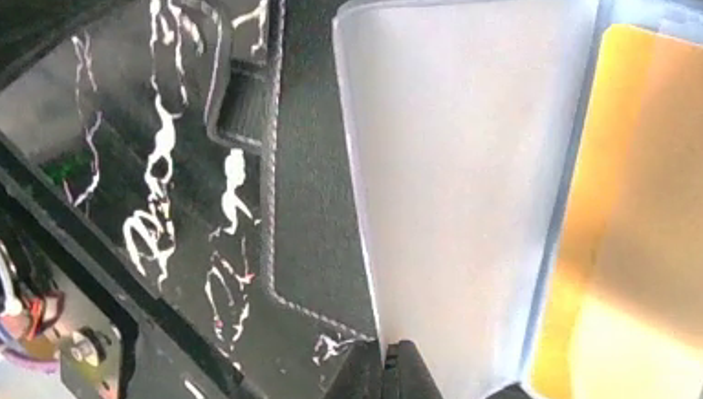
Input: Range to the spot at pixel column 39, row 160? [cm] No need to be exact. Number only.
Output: 35
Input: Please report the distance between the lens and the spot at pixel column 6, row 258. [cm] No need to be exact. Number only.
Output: 39
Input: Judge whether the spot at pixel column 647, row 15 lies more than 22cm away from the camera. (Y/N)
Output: N.
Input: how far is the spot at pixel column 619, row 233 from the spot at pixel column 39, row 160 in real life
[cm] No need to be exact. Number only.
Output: 27
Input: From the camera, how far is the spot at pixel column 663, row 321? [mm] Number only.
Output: 151
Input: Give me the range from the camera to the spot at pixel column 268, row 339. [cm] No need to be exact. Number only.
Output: 28
